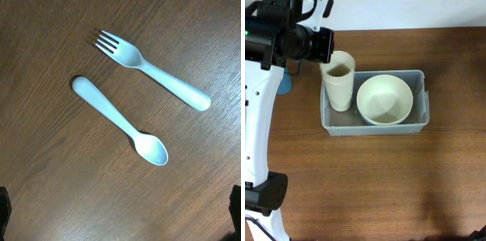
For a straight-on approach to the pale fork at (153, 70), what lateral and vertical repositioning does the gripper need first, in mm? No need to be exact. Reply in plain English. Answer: You'd go 45 mm to the right and 17 mm up.
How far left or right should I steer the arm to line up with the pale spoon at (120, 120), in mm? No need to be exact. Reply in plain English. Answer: My estimate is 6 mm to the right.
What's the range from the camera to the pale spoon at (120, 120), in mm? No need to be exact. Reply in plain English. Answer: The pale spoon at (120, 120) sits about 279 mm away.
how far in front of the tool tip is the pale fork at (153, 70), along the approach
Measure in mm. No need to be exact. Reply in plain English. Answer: It's 187 mm.
